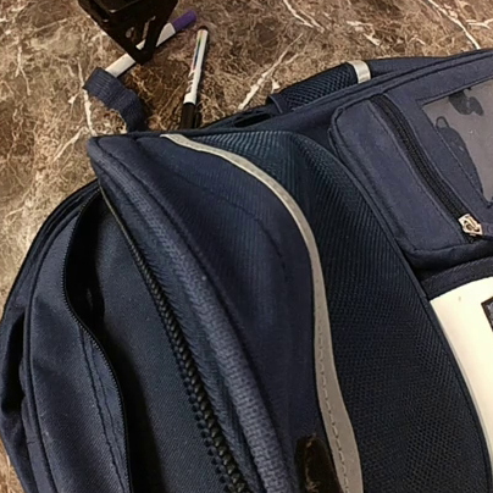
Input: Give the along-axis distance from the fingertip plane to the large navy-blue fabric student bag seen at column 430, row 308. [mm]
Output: 93
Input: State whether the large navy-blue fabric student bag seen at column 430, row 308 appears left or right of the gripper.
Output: right
